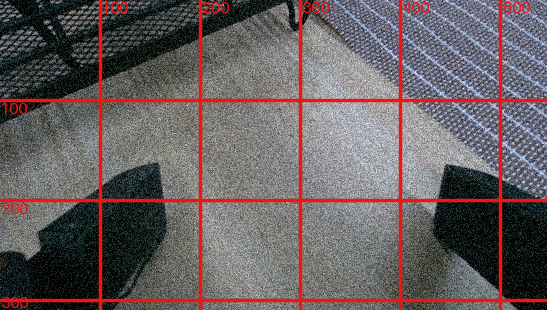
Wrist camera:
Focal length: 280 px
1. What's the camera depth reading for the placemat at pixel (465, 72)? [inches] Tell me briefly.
Depth: 6.0 in.
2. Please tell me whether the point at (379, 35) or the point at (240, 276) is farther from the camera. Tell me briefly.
The more distant is the point at (379, 35).
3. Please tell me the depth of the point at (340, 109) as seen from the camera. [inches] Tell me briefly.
Roughly 5.6 in.
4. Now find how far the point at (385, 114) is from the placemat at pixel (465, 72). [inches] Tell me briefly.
Approximately 2.2 in.
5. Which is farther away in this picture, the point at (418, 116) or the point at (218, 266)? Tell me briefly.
That would be the point at (418, 116).
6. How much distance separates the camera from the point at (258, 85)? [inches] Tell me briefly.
Roughly 5.8 in from the viewpoint.
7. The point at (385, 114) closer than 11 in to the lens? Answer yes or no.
yes
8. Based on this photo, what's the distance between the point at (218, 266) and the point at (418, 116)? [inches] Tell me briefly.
My estimate is 4.6 in.
